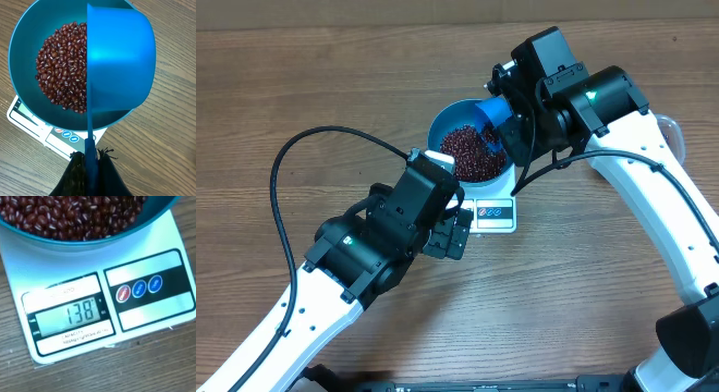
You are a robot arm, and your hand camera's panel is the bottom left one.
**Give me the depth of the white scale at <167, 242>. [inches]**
Depth: 12 in.

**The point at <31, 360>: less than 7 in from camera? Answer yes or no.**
No

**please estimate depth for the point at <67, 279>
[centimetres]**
About 28 cm.

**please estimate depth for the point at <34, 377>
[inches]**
The point at <34, 377> sits about 11 in away.

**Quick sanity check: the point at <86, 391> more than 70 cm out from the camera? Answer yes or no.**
No

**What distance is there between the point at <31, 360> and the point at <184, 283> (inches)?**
Somewhere around 6 in.

